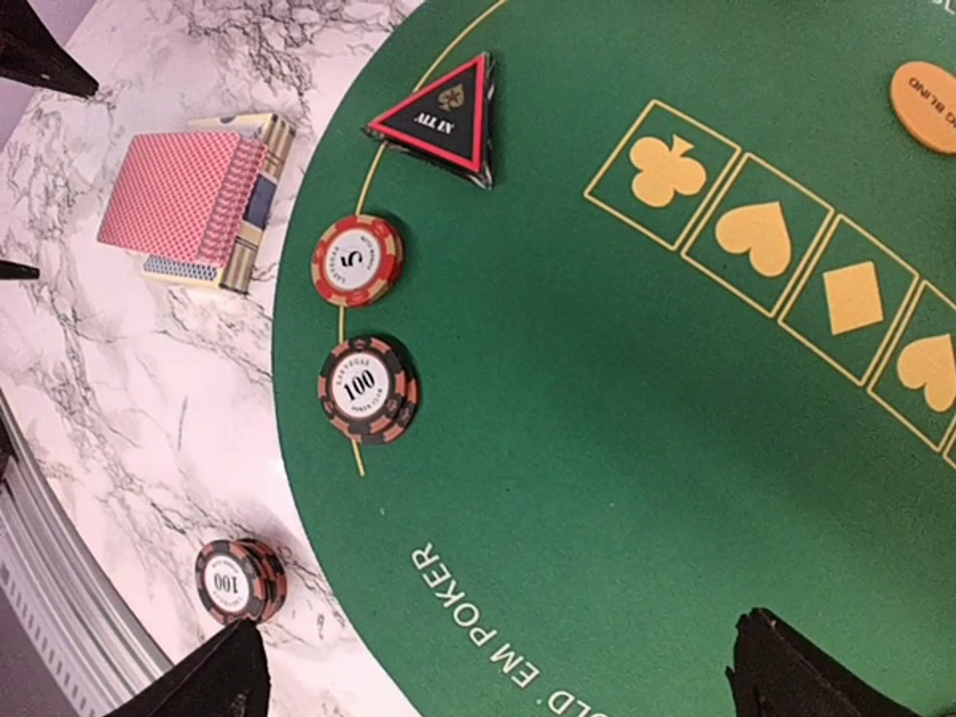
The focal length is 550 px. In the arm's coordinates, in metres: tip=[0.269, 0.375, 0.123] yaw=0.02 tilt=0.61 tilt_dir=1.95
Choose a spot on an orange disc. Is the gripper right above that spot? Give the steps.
Orange disc: pixel (936, 110)
Going straight down, the gripper lands at: (569, 547)
Error right in the picture ≈ 0.180 m
Error up in the picture ≈ 0.179 m
Picture right, in the arm's axes = (cos(yaw), sin(yaw)) = (cos(0.02), sin(0.02)) = (1.000, 0.020)
Picture up, in the arm's axes = (-sin(yaw), cos(yaw)) = (-0.020, 1.000)
Move = error right × picture right + error up × picture up = 0.180 × (1.000, 0.020) + 0.179 × (-0.020, 1.000) = (0.176, 0.183) m
New position = tip + move = (0.269, 0.375) + (0.176, 0.183) = (0.445, 0.558) m
Distance to move = √(0.176² + 0.183²) = 0.254 m
Lined up (within 0.02 m)? 0.254 ≥ 0.02, so no
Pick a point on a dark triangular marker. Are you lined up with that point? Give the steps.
Dark triangular marker: pixel (440, 126)
Going straight down, the gripper lands at: (569, 547)
Error right in the picture ≈ -0.048 m
Error up in the picture ≈ 0.172 m
Picture right, in the arm's axes = (cos(yaw), sin(yaw)) = (cos(0.02), sin(0.02)) = (1.000, 0.020)
Picture up, in the arm's axes = (-sin(yaw), cos(yaw)) = (-0.020, 1.000)
Move = error right × picture right + error up × picture up = -0.048 × (1.000, 0.020) + 0.172 × (-0.020, 1.000) = (-0.051, 0.171) m
New position = tip + move = (0.269, 0.375) + (-0.051, 0.171) = (0.218, 0.546) m
Distance to move = √((-0.051)² + 0.171²) = 0.178 m
Lined up (within 0.02 m)? 0.178 ≥ 0.02, so no
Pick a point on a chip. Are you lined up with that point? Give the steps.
Chip: pixel (359, 255)
Going straight down, the gripper lands at: (569, 547)
Error right in the picture ≈ -0.083 m
Error up in the picture ≈ 0.117 m
Picture right, in the arm's axes = (cos(yaw), sin(yaw)) = (cos(0.02), sin(0.02)) = (1.000, 0.020)
Picture up, in the arm's axes = (-sin(yaw), cos(yaw)) = (-0.020, 1.000)
Move = error right × picture right + error up × picture up = -0.083 × (1.000, 0.020) + 0.117 × (-0.020, 1.000) = (-0.085, 0.115) m
New position = tip + move = (0.269, 0.375) + (-0.085, 0.115) = (0.184, 0.490) m
Distance to move = √((-0.085)² + 0.115²) = 0.143 m
Lined up (within 0.02 m)? 0.143 ≥ 0.02, so no
